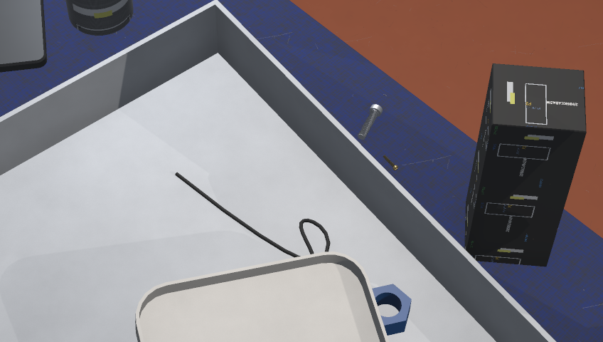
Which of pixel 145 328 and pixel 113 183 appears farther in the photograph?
pixel 113 183

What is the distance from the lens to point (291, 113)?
4.307ft

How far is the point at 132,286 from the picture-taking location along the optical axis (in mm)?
1224

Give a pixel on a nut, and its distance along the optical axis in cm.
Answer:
[397, 301], 120.5 cm

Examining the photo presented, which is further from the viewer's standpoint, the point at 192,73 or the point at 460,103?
the point at 460,103

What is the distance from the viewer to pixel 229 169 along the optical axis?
1.302m

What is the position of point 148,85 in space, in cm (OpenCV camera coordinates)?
(-15.2, -8.5, 135.0)

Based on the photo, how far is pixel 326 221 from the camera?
1268 millimetres

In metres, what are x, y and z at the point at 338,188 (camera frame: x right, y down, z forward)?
(0.035, 0.017, 1.290)

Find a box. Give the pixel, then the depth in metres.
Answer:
(524, 162), 1.120 metres

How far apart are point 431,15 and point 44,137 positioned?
1.402 m

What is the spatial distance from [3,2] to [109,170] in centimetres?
24.4

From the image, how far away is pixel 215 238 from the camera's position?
125.6 centimetres

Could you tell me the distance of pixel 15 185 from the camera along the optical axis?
4.225 ft

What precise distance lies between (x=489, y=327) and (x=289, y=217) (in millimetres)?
215

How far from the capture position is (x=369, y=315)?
117.6cm

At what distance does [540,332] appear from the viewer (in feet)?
3.673

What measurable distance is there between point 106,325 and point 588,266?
44.2 cm

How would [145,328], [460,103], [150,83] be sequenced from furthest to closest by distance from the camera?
[460,103] > [150,83] > [145,328]
